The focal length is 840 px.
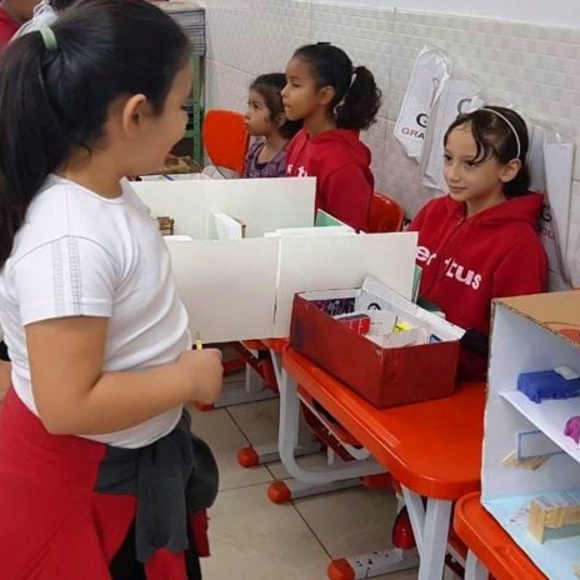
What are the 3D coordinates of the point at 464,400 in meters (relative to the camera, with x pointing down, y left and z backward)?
(0.19, -0.30, -1.42)

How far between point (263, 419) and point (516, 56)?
4.43 ft

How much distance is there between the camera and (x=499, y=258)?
1756 millimetres

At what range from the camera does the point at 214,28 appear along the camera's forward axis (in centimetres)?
376

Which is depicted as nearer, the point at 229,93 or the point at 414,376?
the point at 414,376

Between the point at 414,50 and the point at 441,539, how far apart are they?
1.39 meters

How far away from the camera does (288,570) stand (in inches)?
77.0

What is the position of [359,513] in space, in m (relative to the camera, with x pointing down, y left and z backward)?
(0.58, -0.18, -2.17)

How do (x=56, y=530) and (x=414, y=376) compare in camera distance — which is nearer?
(x=56, y=530)

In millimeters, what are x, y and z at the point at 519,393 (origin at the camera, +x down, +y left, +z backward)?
(137, -305, -1112)

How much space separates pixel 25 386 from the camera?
104 cm

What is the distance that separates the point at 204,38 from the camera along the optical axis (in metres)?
3.92

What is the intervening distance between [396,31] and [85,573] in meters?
1.73

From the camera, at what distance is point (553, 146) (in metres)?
1.73

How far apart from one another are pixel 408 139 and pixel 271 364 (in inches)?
27.8

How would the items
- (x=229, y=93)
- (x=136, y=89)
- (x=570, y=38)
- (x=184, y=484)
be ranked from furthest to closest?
(x=229, y=93) > (x=570, y=38) > (x=184, y=484) > (x=136, y=89)

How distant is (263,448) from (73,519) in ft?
4.61

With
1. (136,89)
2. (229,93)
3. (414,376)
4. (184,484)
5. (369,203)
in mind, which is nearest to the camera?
(136,89)

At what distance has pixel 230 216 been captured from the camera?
2023mm

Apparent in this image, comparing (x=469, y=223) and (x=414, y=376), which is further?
(x=469, y=223)

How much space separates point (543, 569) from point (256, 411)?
1.71 metres

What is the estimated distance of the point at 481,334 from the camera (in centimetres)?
152

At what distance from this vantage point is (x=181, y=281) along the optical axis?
61.0 inches
